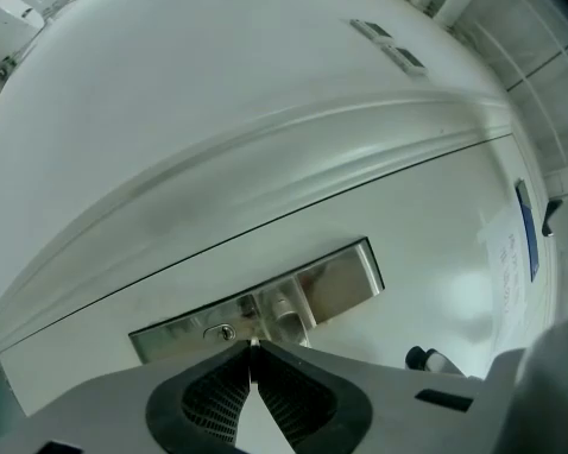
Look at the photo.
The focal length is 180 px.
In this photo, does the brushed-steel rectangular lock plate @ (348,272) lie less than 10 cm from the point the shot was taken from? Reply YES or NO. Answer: NO
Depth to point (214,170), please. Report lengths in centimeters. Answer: about 18.1 cm
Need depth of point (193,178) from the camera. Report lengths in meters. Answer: about 0.176 m
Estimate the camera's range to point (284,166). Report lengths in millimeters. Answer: about 200 mm
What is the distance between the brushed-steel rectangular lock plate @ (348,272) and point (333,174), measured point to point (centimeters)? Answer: about 11.6 cm
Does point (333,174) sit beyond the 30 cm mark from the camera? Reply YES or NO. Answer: NO
